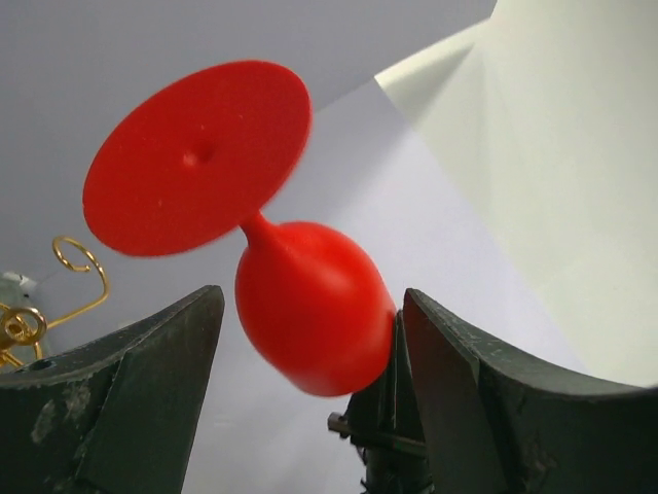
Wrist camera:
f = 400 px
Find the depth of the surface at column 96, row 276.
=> Around 0.856 m.
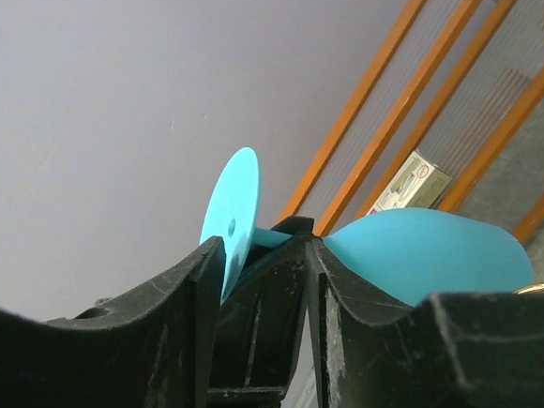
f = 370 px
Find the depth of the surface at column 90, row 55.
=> Around 0.507 m.
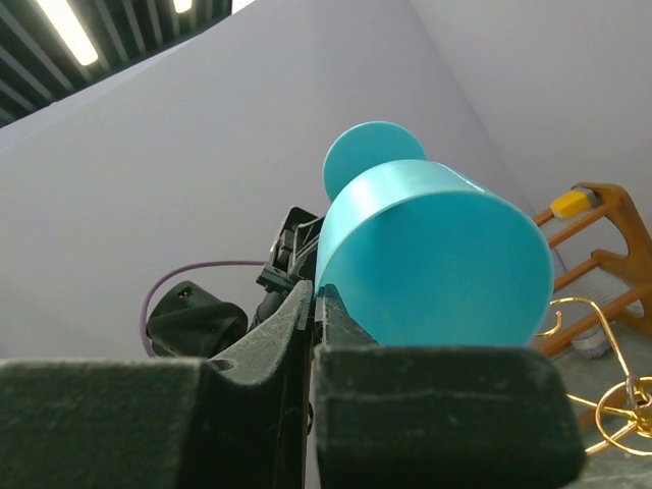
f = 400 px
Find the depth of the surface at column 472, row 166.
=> Around 0.848 m.
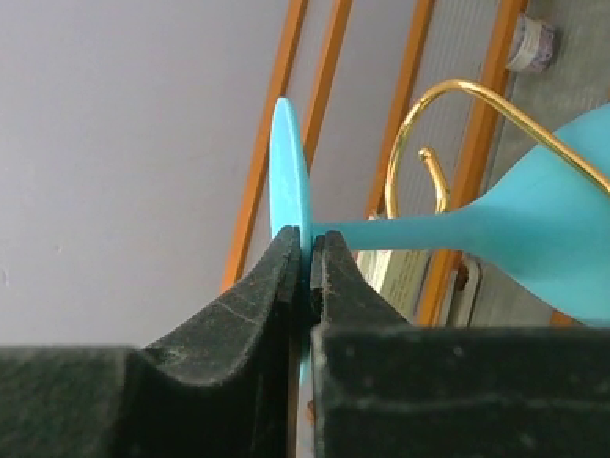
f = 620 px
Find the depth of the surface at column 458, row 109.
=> Around 0.537 m.
